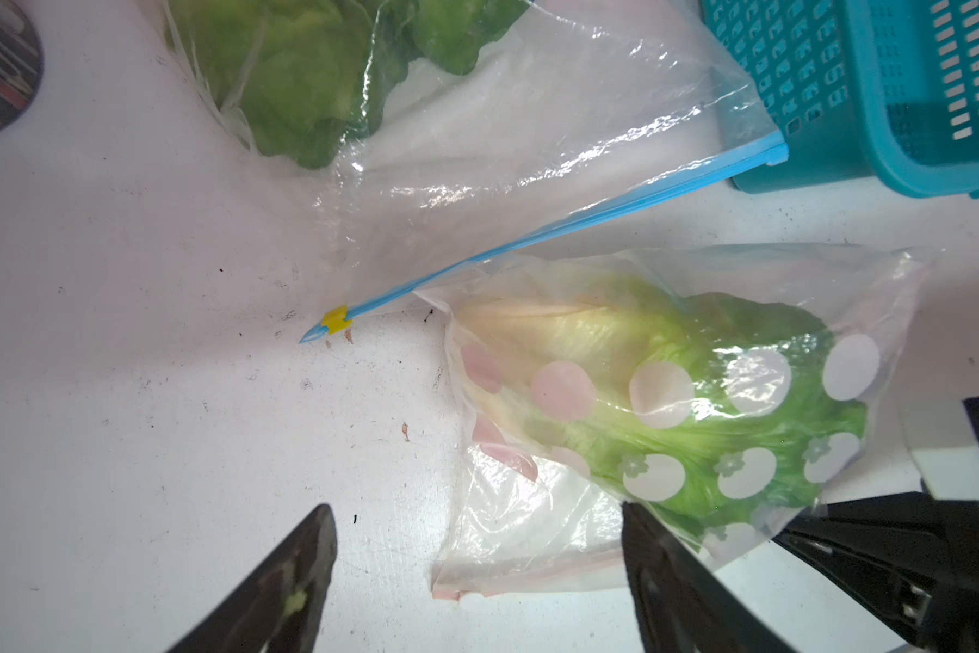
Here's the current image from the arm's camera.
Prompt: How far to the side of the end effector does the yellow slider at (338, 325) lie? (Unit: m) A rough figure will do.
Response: left by 0.08

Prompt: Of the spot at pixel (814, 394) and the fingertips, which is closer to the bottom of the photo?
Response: The fingertips

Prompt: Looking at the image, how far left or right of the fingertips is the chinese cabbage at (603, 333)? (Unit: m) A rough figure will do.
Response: right by 0.05

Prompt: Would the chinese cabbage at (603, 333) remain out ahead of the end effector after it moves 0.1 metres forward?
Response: No

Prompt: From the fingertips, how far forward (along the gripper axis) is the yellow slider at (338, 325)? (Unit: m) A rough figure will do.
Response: 0.13

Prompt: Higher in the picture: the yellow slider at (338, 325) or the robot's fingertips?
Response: The yellow slider at (338, 325)

